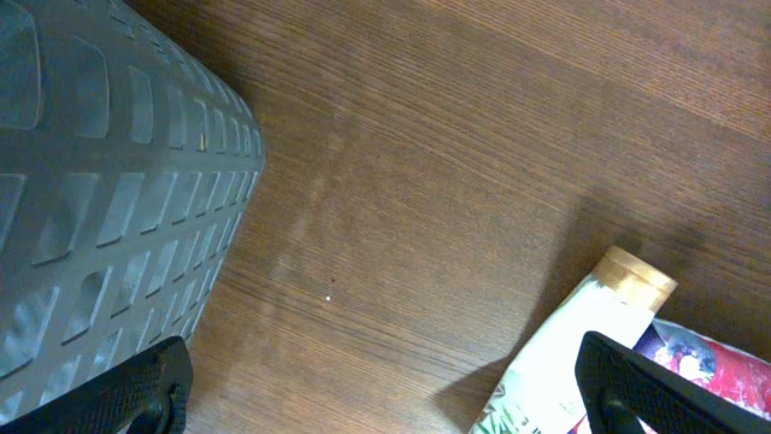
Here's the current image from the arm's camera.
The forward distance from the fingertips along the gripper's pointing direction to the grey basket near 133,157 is 4.9cm.
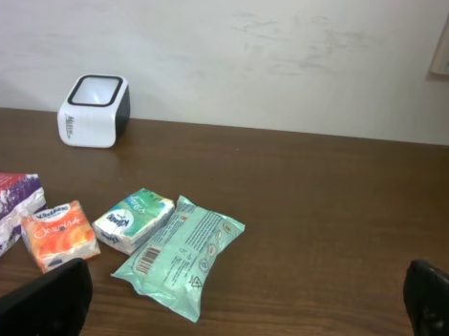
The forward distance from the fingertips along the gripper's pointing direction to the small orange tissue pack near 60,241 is 16.1cm.
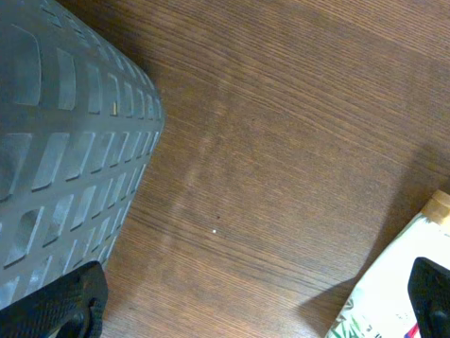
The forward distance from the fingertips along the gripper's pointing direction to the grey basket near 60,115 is 5.0cm.
